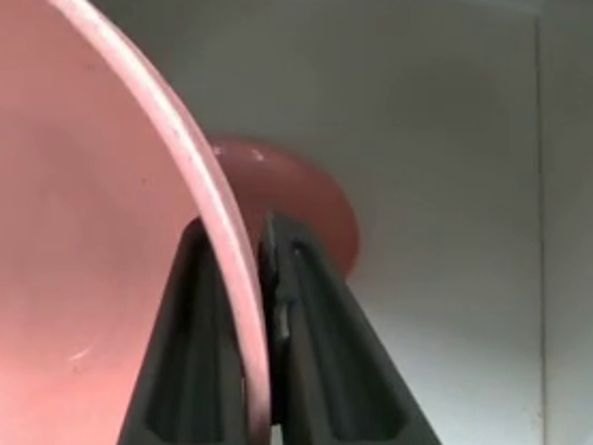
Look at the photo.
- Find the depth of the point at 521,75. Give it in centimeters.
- Roughly 58.3 centimeters.
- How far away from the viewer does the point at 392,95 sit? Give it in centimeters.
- Roughly 55.0 centimeters.
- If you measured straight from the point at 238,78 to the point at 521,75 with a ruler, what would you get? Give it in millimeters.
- Roughly 224 millimeters.
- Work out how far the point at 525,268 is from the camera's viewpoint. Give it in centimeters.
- Roughly 47.0 centimeters.
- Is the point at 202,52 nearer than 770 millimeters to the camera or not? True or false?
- True.
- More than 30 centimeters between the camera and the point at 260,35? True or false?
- True.
